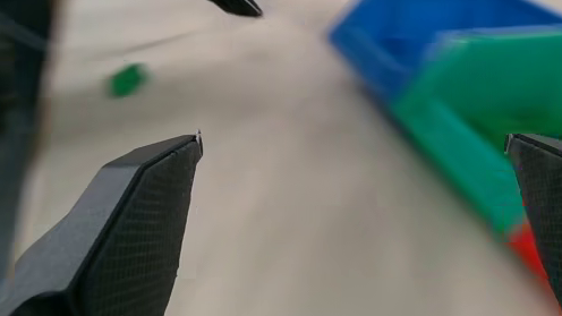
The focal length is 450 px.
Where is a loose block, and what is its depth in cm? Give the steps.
Pixel: (126, 80)
Edge pixels: (108, 92), (146, 69)
Apparent span = sqrt((146 - 108)^2 + (92 - 69)^2) = 44 px
Real span: about 3.2 cm
Distance = focal length * real span / apparent span = 450 * 3.2 / 44 = 32.7 cm
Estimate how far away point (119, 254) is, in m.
0.06
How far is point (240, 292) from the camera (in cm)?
20.2
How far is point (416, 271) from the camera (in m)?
0.22
